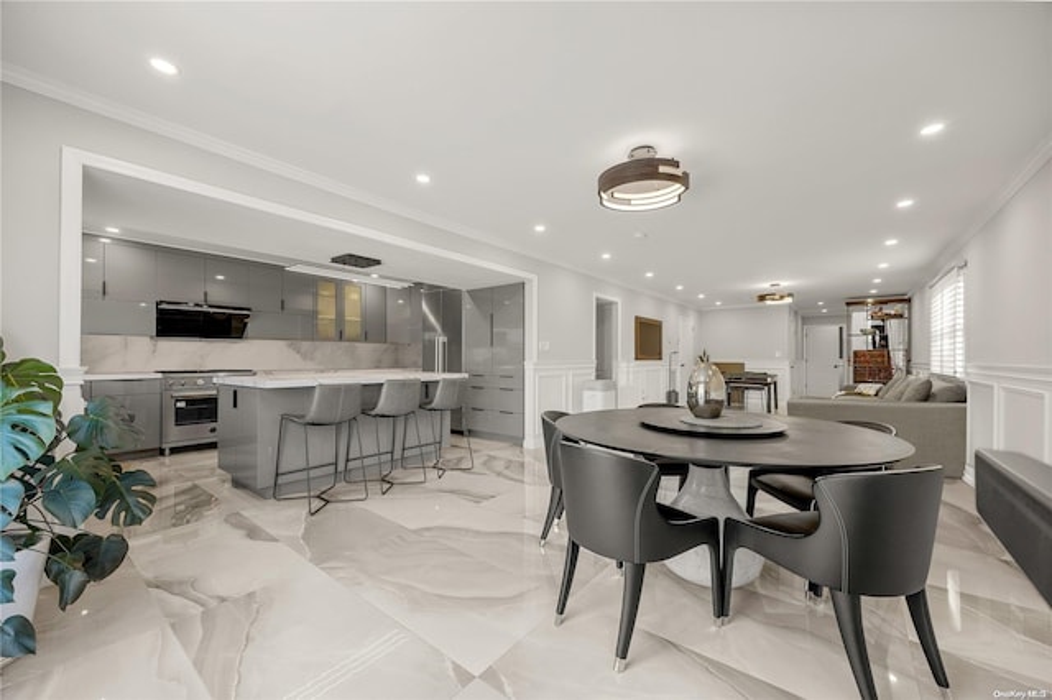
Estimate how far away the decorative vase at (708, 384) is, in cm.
239.1
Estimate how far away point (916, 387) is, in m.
4.254
